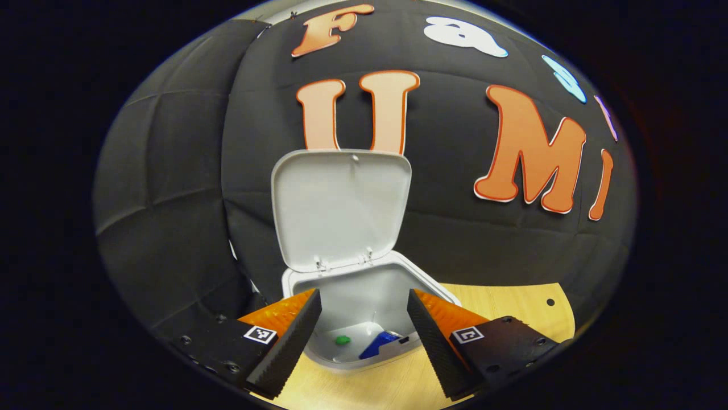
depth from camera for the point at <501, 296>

440 mm.

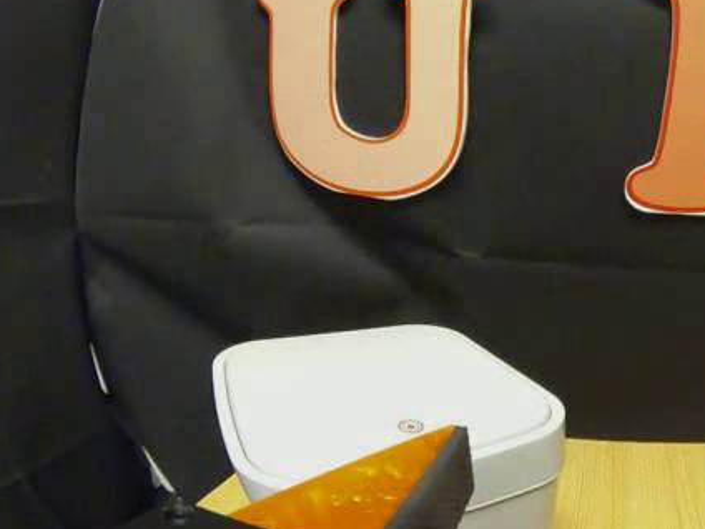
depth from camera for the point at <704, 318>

493 mm.

